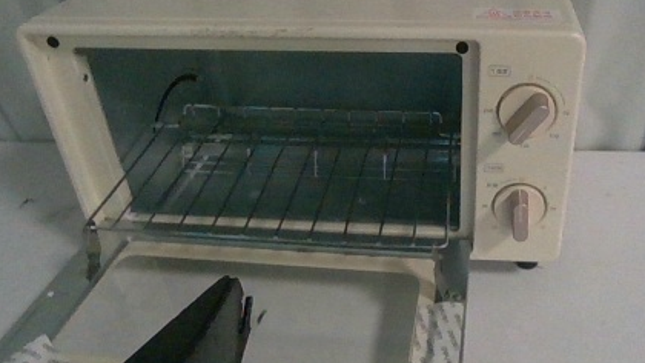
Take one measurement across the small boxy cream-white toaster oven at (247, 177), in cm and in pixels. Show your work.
Real size: about 35.2 cm
Edges: (61, 155), (563, 216)
Size in pixels = sqrt((563 - 61)^2 + (216 - 155)^2) = 506 px
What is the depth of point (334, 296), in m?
0.455
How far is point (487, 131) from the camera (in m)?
0.388
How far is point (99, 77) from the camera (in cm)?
40.4
